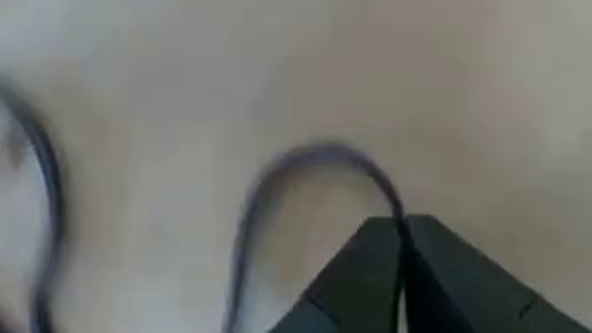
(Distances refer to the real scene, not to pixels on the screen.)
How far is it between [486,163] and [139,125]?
58mm

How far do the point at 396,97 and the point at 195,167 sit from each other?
3.6cm

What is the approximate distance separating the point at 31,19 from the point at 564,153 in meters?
0.091

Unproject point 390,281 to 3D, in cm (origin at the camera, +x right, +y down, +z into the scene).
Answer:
(1.2, 1.4, 7.9)

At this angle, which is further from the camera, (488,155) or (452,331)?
(488,155)

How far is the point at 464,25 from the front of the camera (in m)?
0.101

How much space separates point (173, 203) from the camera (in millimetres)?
114

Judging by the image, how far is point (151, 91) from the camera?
110mm

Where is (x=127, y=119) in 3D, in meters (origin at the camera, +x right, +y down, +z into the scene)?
(-0.028, -0.008, 0.112)

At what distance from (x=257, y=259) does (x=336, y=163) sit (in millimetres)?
22

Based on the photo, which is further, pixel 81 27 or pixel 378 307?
pixel 81 27

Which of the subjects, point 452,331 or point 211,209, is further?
point 211,209

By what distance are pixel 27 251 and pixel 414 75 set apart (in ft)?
0.245

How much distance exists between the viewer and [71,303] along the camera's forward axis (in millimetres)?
121

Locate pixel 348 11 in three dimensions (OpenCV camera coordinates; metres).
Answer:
(0.009, -0.025, 0.103)

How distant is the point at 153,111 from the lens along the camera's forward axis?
0.111 m

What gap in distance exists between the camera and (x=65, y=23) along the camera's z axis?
0.361ft

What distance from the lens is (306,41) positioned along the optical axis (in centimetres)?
10.5

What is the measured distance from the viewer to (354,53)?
0.343ft

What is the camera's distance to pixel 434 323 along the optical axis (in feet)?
0.264

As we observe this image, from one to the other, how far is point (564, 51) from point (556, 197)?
0.024 metres
